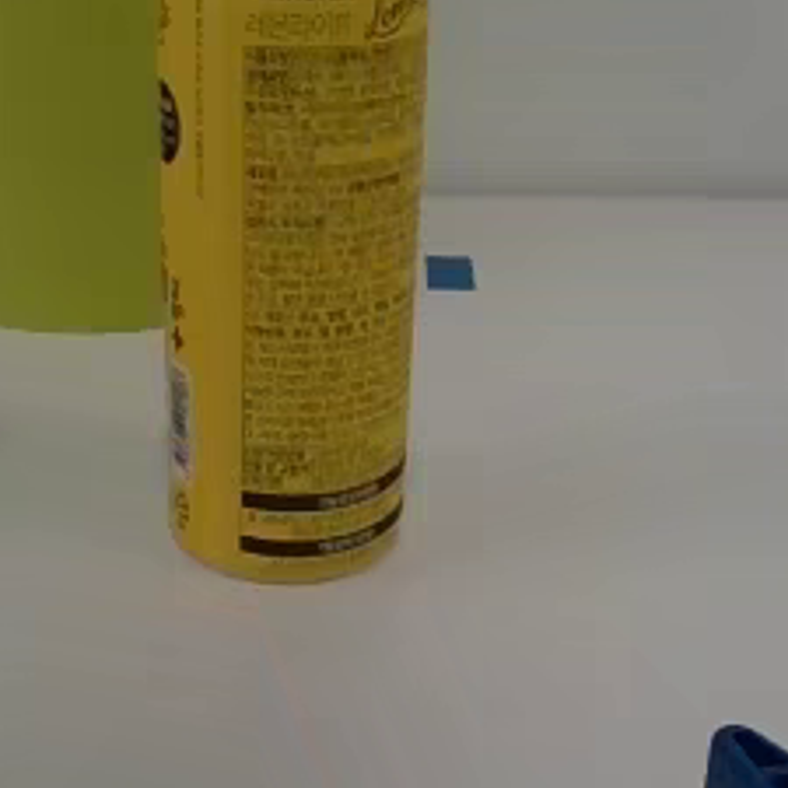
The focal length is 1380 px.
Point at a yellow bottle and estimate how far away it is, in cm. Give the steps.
Position in the image: (295, 176)
Opposite edges: (162, 136), (422, 136)
Span in pixels = 422 - 162 = 260 px
Actual span ≈ 6.0 cm
Depth = focal length * actual span / span in pixels = 1380 * 6.0 / 260 = 31.8 cm
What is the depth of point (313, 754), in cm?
29.8
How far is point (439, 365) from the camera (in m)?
0.479
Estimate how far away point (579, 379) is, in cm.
46.8
